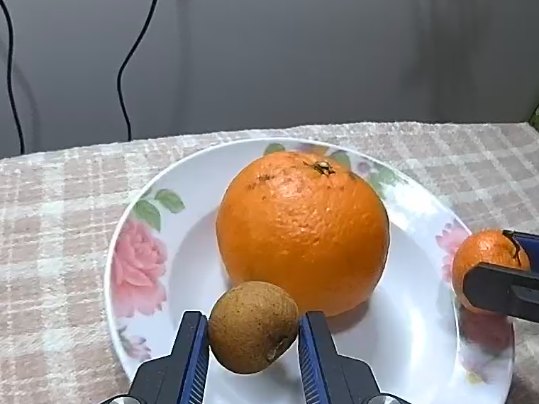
The displacement taking the big orange near (x=302, y=231) to the white floral plate near (x=149, y=252), expressed in the camera's left/right, up/down and forward/back, is 6.0 cm left, 1.0 cm down and 2.0 cm forward.
Horizontal centring requires the small stemmed mandarin to move toward the left.
With respect to the small stemmed mandarin, the small brown round fruit near (x=254, y=327) is positioned to the left in the frame.
